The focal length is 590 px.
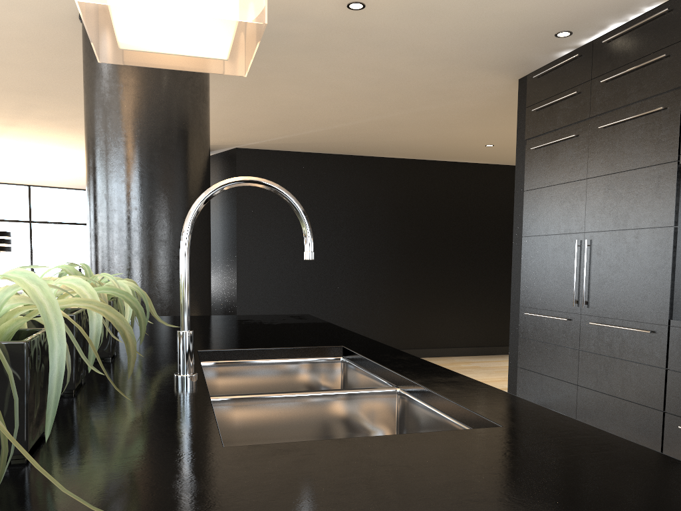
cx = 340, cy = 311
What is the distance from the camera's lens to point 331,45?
3.86 meters

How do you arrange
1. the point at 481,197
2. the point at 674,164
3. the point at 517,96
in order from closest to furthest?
1. the point at 674,164
2. the point at 517,96
3. the point at 481,197

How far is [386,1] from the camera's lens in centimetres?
320

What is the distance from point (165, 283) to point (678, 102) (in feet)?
9.91

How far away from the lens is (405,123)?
5.97 m

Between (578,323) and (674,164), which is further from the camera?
(578,323)

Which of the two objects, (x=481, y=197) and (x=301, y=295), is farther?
(x=481, y=197)

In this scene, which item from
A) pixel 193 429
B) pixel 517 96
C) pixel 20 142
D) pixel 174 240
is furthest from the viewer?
pixel 20 142

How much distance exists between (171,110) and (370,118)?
2.70m

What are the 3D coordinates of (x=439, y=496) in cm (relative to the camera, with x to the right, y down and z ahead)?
(11, 20, 63)

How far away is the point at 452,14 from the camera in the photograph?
3.35 meters

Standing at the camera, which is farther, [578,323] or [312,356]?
[578,323]

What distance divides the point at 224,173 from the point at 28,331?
708 centimetres

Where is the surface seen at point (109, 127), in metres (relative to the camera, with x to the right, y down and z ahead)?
(-1.33, -1.06, 3.37)

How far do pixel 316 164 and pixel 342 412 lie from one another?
6.69 metres

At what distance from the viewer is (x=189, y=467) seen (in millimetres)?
705

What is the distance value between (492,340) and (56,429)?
8.12 metres

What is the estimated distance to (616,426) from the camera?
3.52 m

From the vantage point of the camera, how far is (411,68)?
4.29 metres

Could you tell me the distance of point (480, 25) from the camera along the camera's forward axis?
11.5ft

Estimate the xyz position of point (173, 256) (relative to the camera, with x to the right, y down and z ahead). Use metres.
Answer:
(-1.03, -0.34, 3.61)

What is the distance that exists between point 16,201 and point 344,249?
283 inches

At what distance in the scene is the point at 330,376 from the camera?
1745mm
